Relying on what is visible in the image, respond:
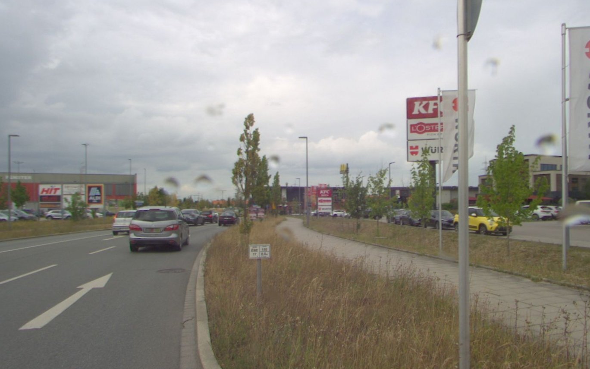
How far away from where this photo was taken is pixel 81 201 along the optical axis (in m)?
45.6

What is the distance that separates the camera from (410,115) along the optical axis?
234ft

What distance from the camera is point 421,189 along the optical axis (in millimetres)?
21577

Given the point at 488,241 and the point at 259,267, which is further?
the point at 488,241

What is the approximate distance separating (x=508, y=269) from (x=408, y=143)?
65207mm

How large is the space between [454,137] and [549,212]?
1388 inches

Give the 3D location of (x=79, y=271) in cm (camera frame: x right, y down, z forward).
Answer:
(-505, 196, 1016)

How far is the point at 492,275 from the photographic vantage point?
8.08 meters

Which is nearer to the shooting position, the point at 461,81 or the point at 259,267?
the point at 461,81

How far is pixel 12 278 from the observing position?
929 cm

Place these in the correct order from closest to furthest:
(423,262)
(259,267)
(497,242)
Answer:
1. (259,267)
2. (423,262)
3. (497,242)

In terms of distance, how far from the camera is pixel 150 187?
72520 millimetres

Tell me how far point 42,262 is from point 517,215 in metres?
15.3

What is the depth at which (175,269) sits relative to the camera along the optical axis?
10588mm

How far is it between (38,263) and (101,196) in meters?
44.5

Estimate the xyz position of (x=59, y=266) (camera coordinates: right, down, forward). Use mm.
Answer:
(-6001, 2013, 11088)

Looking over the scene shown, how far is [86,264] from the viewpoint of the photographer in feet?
37.4

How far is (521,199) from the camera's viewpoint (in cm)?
1529

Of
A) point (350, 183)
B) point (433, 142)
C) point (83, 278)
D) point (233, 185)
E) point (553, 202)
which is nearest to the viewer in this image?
point (83, 278)

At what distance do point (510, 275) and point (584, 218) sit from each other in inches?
1322

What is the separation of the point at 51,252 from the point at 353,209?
25.5 metres

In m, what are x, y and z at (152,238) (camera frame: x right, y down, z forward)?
(-4.83, 1.76, 14.63)

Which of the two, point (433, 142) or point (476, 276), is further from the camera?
point (433, 142)
